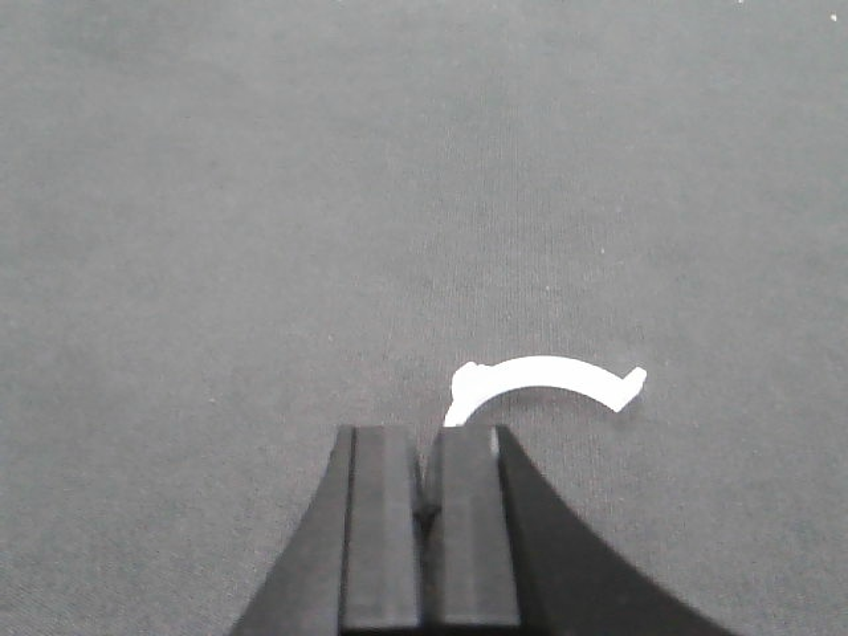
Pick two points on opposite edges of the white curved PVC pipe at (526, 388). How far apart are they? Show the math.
Real size ~ 11.4 cm
Endpoints: (452, 395), (646, 377)
Size in pixels = sqrt((646 - 452)**2 + (395 - 377)**2) = 195 px
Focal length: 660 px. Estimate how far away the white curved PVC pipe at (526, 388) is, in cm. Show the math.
Depth = focal length * real size / size in pixels = 660 * 11.4 / 195 = 38.6 cm
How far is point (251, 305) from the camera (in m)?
0.435
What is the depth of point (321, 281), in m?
0.448
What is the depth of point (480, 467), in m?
0.105
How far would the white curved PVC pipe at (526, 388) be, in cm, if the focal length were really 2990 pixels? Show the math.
Depth = focal length * real size / size in pixels = 2990 * 11.4 / 195 = 174.8 cm
